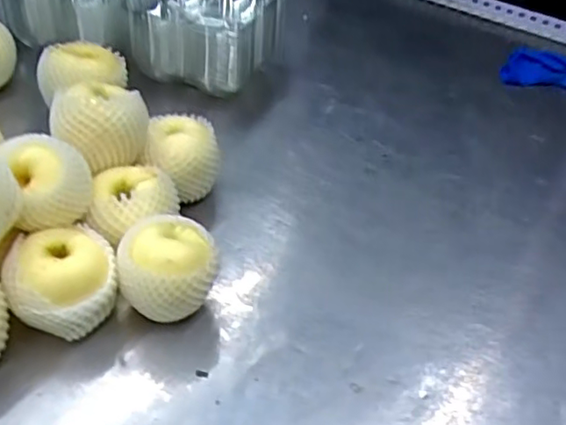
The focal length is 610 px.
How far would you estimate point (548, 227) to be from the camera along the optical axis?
0.770 meters

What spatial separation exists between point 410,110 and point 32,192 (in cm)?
61.8

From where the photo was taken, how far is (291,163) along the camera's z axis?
2.765 ft

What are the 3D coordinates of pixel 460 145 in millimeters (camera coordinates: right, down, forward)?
(270, -102, 918)

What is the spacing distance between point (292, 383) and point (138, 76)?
0.609 m

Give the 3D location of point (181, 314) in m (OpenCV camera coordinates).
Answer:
(-0.095, 0.096, 0.575)

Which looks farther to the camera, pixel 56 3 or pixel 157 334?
pixel 56 3

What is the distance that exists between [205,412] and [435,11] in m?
1.100

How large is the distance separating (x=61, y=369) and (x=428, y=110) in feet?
2.225

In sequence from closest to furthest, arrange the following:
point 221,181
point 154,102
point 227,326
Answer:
1. point 227,326
2. point 221,181
3. point 154,102

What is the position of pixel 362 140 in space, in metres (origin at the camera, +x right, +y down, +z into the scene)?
(0.118, -0.105, 0.894)

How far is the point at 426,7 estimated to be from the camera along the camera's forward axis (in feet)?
4.452

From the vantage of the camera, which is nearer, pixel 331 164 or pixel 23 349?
pixel 23 349

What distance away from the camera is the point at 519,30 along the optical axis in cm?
123.8

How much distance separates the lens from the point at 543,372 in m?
0.590

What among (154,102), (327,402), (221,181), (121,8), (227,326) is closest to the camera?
(327,402)

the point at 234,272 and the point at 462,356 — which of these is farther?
the point at 234,272

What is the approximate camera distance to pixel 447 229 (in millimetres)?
752

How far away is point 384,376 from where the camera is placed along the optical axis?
572 millimetres

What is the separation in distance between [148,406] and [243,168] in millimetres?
369

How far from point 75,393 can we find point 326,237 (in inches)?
12.69

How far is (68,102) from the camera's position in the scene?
0.637 meters

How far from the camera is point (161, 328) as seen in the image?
60.0 cm
